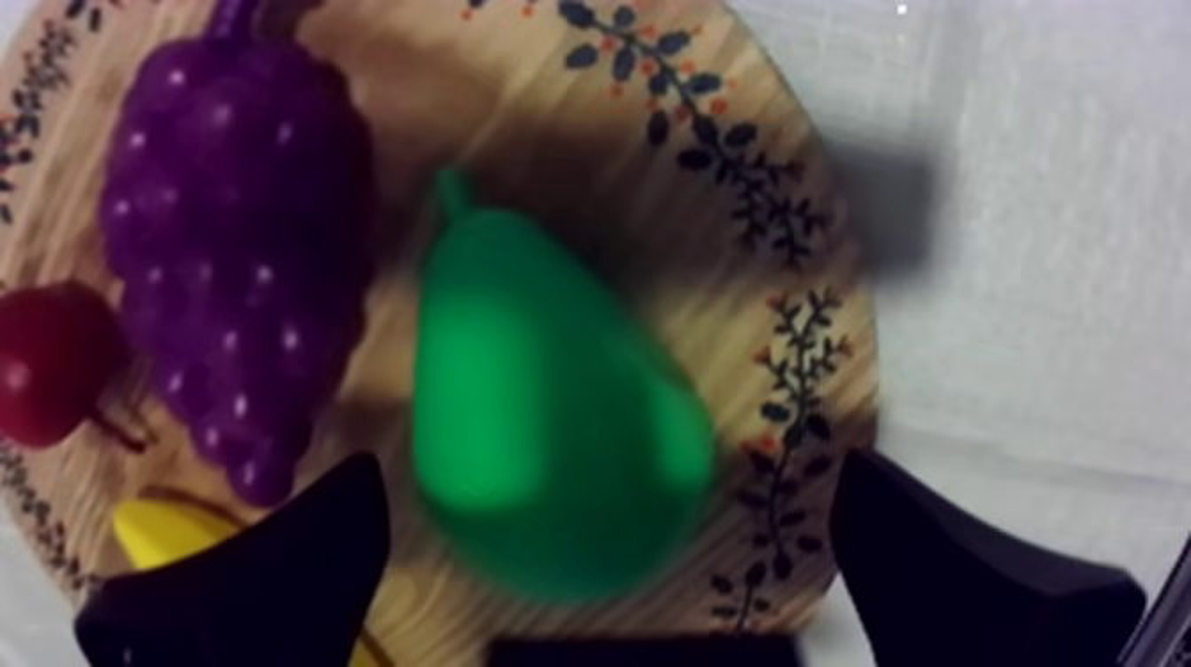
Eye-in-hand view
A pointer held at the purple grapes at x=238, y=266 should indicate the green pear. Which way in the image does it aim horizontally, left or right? right
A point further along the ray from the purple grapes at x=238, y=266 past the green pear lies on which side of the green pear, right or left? right
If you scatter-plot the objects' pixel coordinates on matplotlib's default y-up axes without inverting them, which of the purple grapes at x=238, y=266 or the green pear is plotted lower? the purple grapes
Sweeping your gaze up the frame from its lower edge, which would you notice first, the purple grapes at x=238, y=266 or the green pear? the green pear
